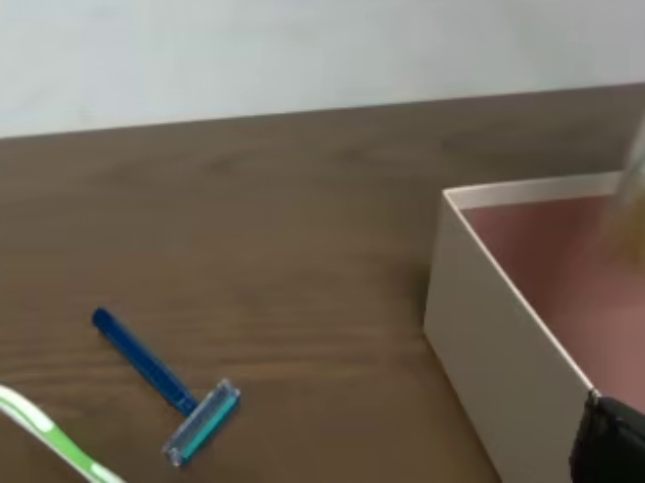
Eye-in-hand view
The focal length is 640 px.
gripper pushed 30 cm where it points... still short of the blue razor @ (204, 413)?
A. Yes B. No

B. No

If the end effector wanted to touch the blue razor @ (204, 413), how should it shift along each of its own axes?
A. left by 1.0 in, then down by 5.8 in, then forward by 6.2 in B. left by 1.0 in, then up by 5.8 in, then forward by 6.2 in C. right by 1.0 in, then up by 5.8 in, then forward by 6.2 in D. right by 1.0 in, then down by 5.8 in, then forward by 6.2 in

A. left by 1.0 in, then down by 5.8 in, then forward by 6.2 in

